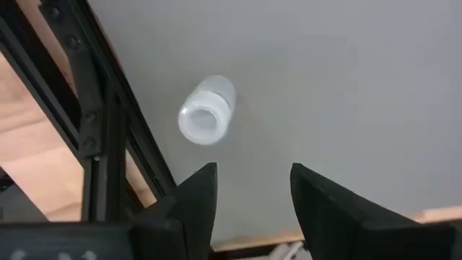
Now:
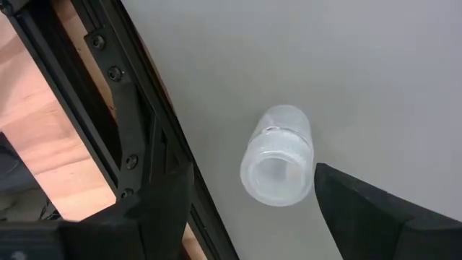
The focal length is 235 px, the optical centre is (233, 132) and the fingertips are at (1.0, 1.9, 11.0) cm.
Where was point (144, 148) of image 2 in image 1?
[101, 106]
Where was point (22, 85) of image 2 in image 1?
out of view
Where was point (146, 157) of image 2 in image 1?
[103, 114]
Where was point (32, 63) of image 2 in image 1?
out of view
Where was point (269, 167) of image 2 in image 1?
[199, 115]
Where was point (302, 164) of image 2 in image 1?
[222, 116]
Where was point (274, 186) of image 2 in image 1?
[201, 129]
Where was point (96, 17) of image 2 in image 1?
out of view
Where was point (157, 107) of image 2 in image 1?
[110, 73]
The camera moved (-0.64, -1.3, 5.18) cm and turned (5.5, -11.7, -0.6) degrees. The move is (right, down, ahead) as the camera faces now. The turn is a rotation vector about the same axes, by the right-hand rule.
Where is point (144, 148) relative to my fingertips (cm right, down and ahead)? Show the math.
Match in image 1: (101, 106)
Lens distortion: small
With the camera's turn undone = (101, 106) rotated by (-5.5, 11.7, 0.6) degrees = (159, 129)
Shift in y = 129 - 148 = -19 px
Pixels from centre = 129 - 132 = -3 px
Depth = (focal length · move down - pixels from centre · move ahead) / shift = (235 · (-1.3) - (-3) · 5.18) / (-19) = (-305.5 - (-15.54)) / (-19) = -289.96 / (-19) = 15.3 cm
Right of the camera = (x - centre x) · depth / focal length = (144 - 233) · 15.3 / 235 = -5.8 cm
Down from the camera = (y - centre y) · depth / focal length = (148 - 132) · 15.3 / 235 = 1.0 cm
Offset = (right, down, depth) - fingertips = (-5.8, 1.0, 15.3) - (1.0, 1.9, 11.0) = (-6.8, -0.9, 4.3) cm
Would closing now pinch that exact spot? no
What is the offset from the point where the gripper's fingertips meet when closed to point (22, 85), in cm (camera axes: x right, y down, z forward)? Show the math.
Match in image 1: out of view, so can't triangulate
Estimated depth ≈ 18.7 cm
Right of the camera ≈ -17.1 cm
Down from the camera ≈ -3.8 cm
Offset = (right, down, depth) - fingertips = (-17.1, -3.8, 18.7) - (1.0, 1.9, 11.0) = (-18.1, -5.7, 7.7) cm
Would closing now pinch that exact spot? no
